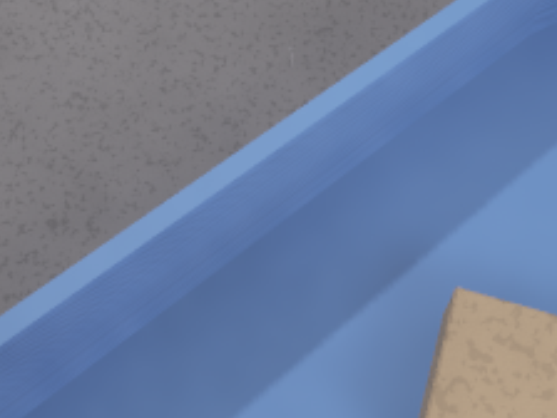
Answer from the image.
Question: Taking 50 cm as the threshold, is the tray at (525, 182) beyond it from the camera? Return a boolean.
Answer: false

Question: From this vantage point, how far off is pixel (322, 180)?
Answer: 23.9 cm

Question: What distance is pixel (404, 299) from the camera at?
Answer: 23.0 cm

